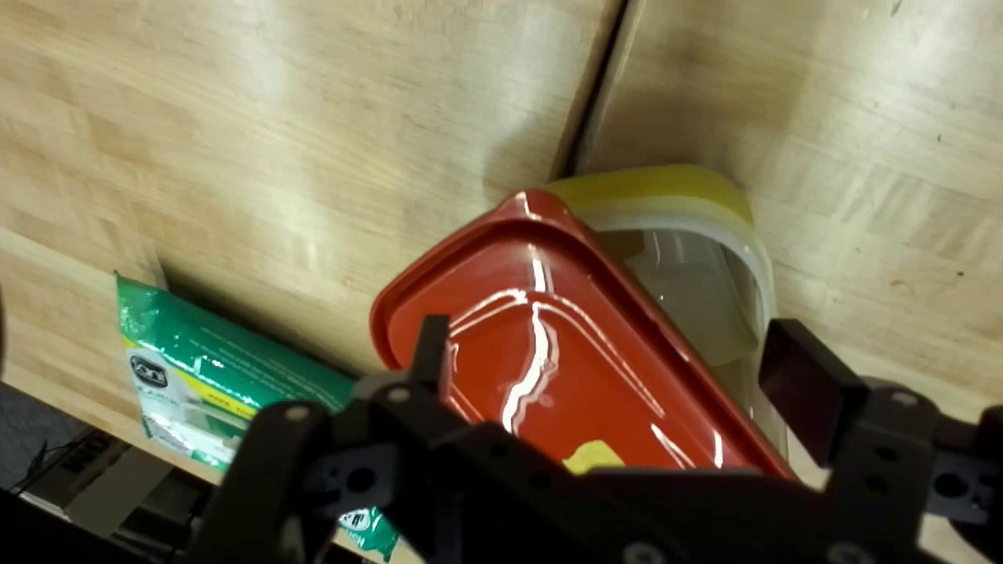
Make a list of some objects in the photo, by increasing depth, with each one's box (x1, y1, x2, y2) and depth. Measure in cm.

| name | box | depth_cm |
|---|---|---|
| clear plastic container | [551, 165, 787, 456] | 18.7 |
| red plastic lid | [371, 191, 792, 477] | 19.9 |
| green snack package | [117, 277, 398, 562] | 36.9 |

